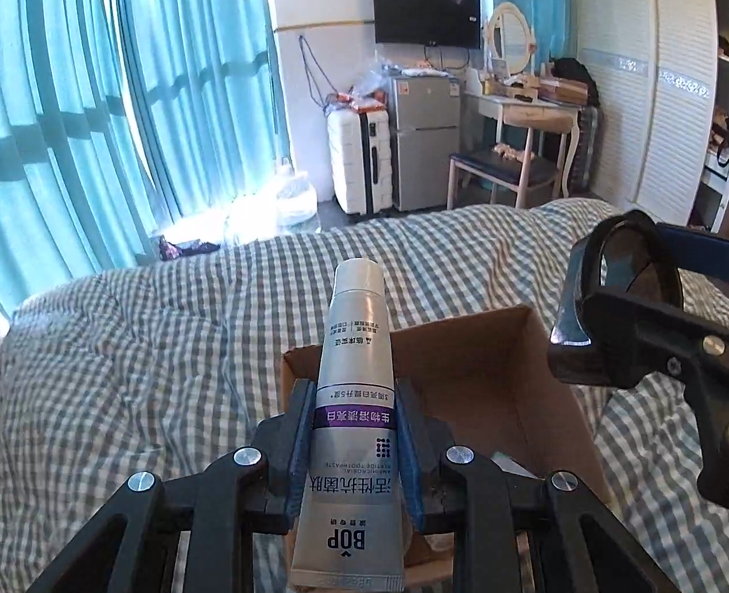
### Depth reading at the toothpaste tube at 353,424? In meters, please. A rough figure will do.
0.1 m.

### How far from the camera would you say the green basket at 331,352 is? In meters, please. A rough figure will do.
I don't see the green basket anywhere in the frame.

